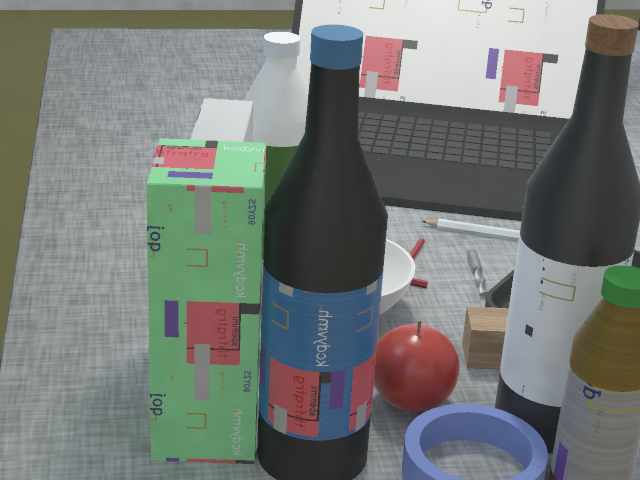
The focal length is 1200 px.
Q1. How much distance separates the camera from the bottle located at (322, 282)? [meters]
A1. 0.721 m

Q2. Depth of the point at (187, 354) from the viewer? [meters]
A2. 0.772 m

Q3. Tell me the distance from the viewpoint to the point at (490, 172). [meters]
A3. 1.237 m

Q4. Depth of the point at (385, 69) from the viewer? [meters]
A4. 1.388 m

